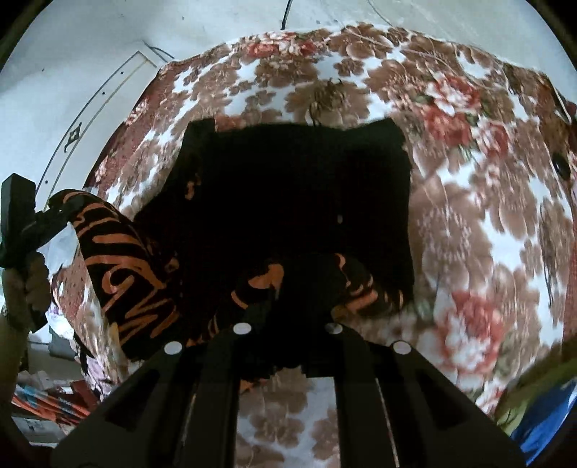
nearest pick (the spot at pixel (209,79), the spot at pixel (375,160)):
the spot at pixel (375,160)
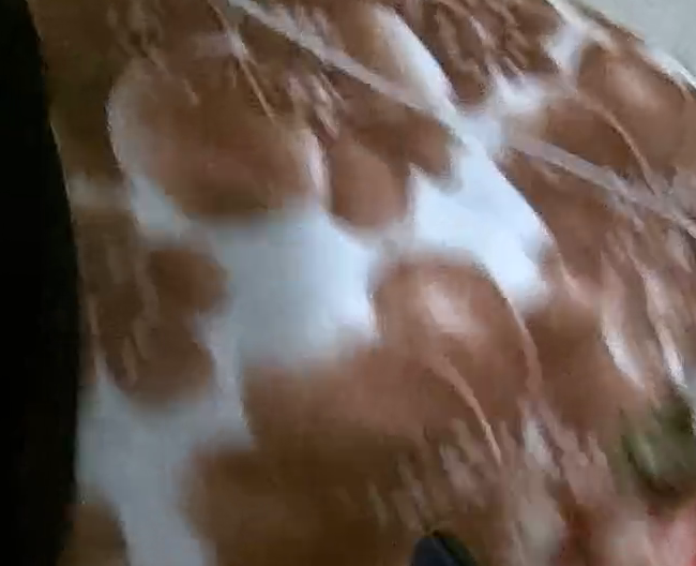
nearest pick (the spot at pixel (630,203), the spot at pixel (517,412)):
the spot at pixel (517,412)
